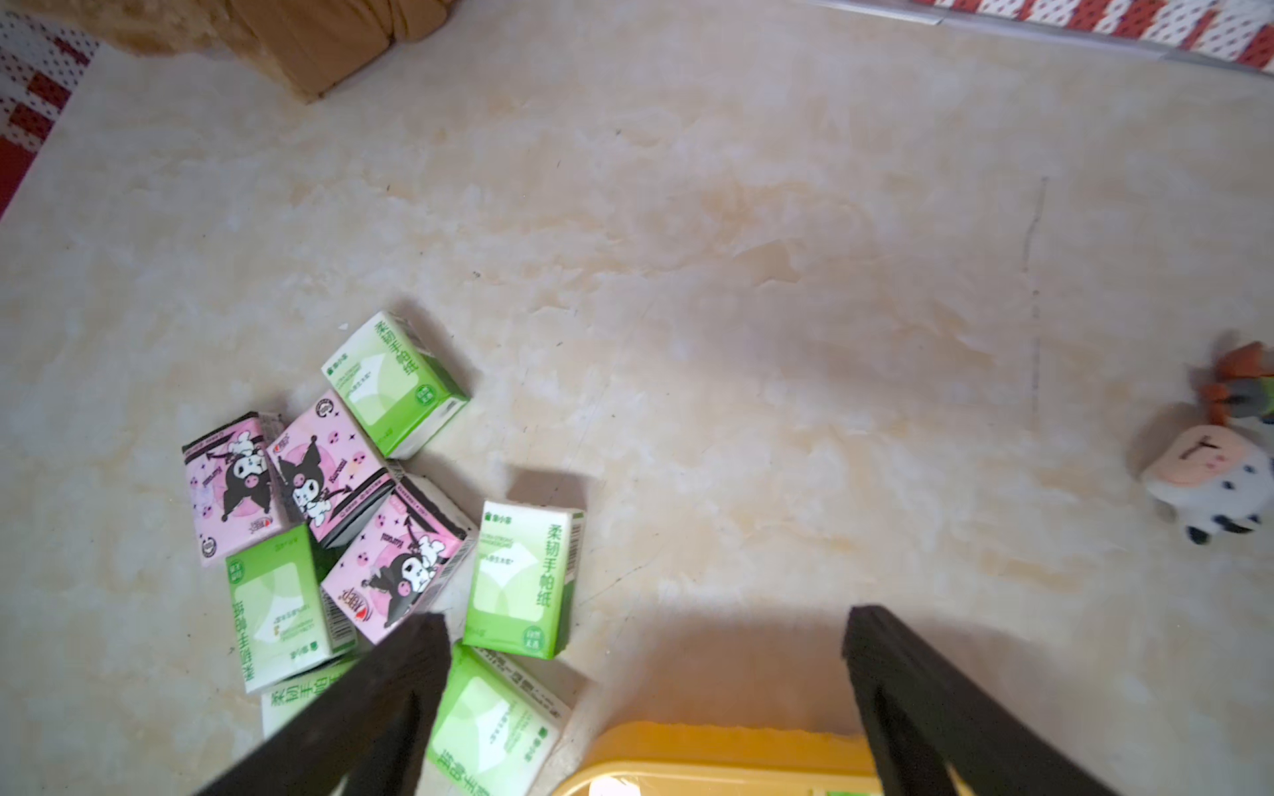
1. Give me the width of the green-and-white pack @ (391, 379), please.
Approx. 0.080 metres
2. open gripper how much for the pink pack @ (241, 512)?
Approx. 0.054 metres
